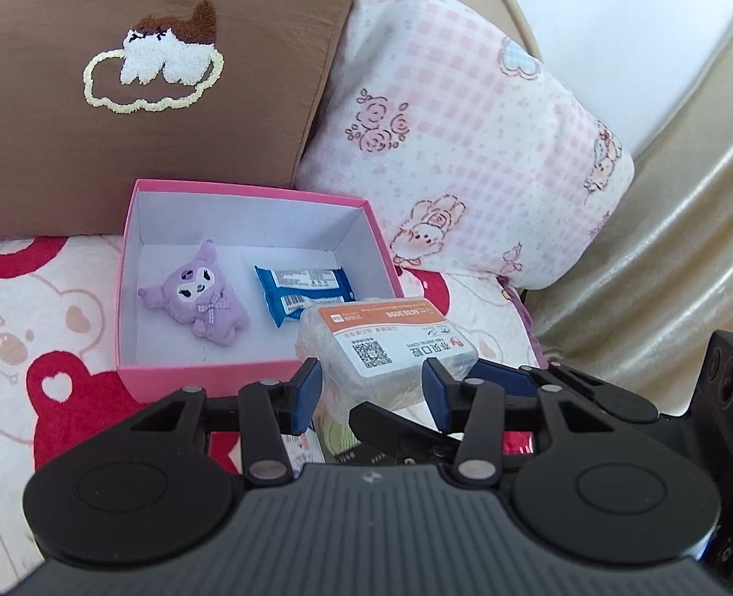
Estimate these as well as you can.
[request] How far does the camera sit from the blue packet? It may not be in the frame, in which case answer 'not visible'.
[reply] 43.8 cm.
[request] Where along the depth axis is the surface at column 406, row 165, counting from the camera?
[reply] 43.2 cm.
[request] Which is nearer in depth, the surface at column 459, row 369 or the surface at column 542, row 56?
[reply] The surface at column 459, row 369.
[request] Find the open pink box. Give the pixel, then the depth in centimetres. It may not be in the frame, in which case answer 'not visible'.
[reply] column 252, row 189, 37.2 cm
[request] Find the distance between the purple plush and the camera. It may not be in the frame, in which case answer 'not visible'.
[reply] 35.4 cm.
